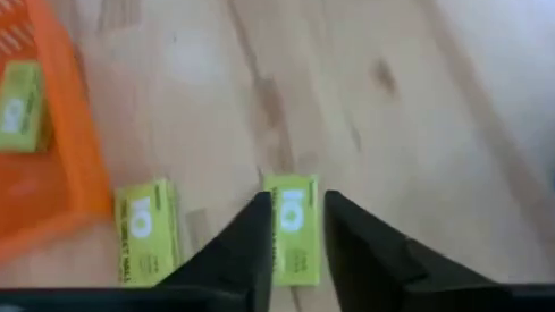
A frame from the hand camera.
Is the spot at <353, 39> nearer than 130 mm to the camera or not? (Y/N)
N

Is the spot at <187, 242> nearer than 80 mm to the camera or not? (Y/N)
N

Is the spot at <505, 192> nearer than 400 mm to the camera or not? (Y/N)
Y

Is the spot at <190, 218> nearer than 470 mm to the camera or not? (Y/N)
Y

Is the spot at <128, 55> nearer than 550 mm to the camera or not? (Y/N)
Y

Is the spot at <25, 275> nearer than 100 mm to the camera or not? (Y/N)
N

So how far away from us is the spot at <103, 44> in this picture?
around 234 mm

